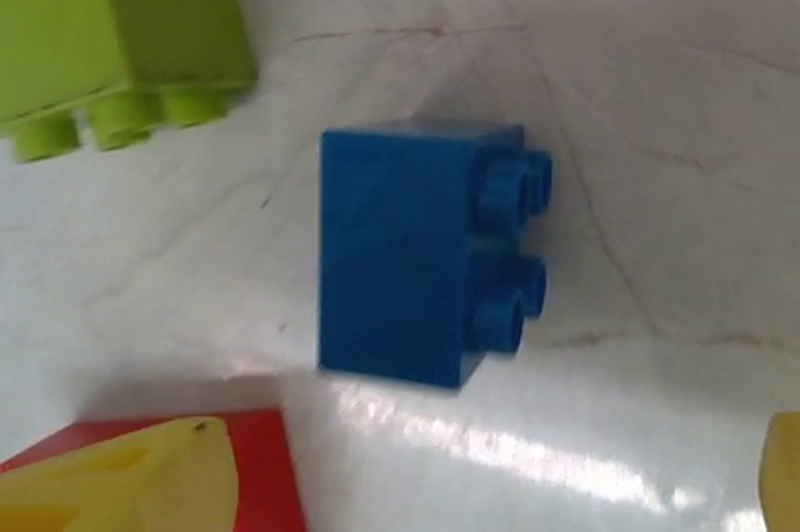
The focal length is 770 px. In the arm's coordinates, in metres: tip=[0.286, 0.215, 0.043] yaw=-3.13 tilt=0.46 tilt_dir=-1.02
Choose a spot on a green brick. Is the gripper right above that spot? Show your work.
Green brick: at (92, 47)
Spot straight below the gripper: (543, 372)
Gap right in the picture ≈ -0.054 m
Gap up in the picture ≈ 0.051 m
Picture right, in the arm's axes = (cos(yaw), sin(yaw)) = (cos(-3.13), sin(-3.13)) = (-1.000, -0.012)
Picture up, in the arm's axes = (-sin(yaw), cos(yaw)) = (0.012, -1.000)
Move = gap right × picture right + gap up × picture up = -0.054 × (-1.000, -0.012) + 0.051 × (0.012, -1.000) = (0.055, -0.050) m
New position = tip + move = (0.286, 0.215) + (0.055, -0.050) = (0.341, 0.165) m
Length of the move = √(0.055² + (-0.050)²) = 0.074 m
Lined up (within 0.02 m)? 0.074 ≥ 0.02, so no
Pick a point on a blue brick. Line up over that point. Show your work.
Blue brick: at (415, 253)
Spot straight below the gripper: (543, 372)
Gap right in the picture ≈ -0.010 m
Gap up in the picture ≈ 0.024 m
Picture right, in the arm's axes = (cos(yaw), sin(yaw)) = (cos(-3.13), sin(-3.13)) = (-1.000, -0.012)
Picture up, in the arm's axes = (-sin(yaw), cos(yaw)) = (0.012, -1.000)
Move = gap right × picture right + gap up × picture up = -0.010 × (-1.000, -0.012) + 0.024 × (0.012, -1.000) = (0.010, -0.024) m
New position = tip + move = (0.286, 0.215) + (0.010, -0.024) = (0.296, 0.191) m
Length of the move = √(0.010² + (-0.024)²) = 0.026 m
Already lined up (within 0.02 m)? 0.026 ≥ 0.02, so no
